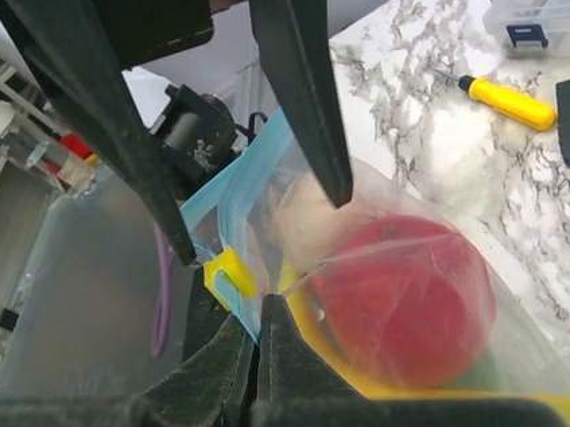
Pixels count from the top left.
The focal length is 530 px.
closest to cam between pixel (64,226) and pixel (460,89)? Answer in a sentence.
When pixel (64,226) and pixel (460,89) are compared by distance to the camera, the closer is pixel (460,89).

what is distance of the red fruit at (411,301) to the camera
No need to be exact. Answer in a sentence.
Along the camera's viewing axis, the red fruit at (411,301) is 21 centimetres out.

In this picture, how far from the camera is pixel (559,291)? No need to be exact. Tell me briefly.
Looking through the camera, pixel (559,291) is about 32 centimetres away.

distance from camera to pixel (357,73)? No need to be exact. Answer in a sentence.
The estimated depth of pixel (357,73) from the camera is 59 centimetres.

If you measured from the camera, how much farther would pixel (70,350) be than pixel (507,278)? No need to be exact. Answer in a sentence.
Pixel (70,350) is more remote from the camera than pixel (507,278) by 30 centimetres.

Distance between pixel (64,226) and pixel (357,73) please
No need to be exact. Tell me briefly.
The distance from pixel (64,226) to pixel (357,73) is 56 centimetres.

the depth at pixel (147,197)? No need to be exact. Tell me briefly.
The camera is separated from pixel (147,197) by 13 centimetres.

